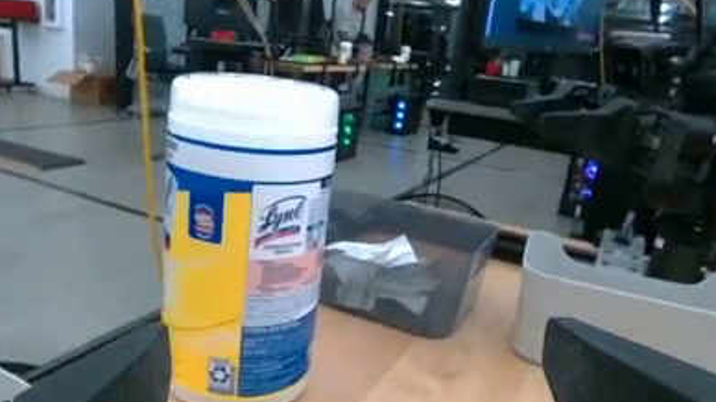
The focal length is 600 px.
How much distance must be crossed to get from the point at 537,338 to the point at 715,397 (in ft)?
1.41

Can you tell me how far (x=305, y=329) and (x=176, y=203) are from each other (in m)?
0.12

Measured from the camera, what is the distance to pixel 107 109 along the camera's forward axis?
537.3 centimetres

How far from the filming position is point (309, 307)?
39.7 cm

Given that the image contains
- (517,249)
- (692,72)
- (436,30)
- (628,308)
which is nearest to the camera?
(628,308)

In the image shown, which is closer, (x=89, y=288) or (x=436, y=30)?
(x=89, y=288)

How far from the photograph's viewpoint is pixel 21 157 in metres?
3.78

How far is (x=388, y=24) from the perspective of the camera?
5077 millimetres

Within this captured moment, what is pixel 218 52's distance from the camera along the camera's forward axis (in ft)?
14.97

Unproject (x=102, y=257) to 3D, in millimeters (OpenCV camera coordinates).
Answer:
(-1115, 245, 2492)

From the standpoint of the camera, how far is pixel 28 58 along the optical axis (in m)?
5.47

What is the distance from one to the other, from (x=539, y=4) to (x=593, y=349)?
1074 millimetres

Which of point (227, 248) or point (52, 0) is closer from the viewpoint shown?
point (227, 248)

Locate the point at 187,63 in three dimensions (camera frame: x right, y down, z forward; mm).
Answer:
(-1351, -1077, 4651)

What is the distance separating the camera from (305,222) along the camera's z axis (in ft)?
1.22

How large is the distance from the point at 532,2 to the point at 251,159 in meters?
0.84

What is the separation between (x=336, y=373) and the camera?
448 millimetres
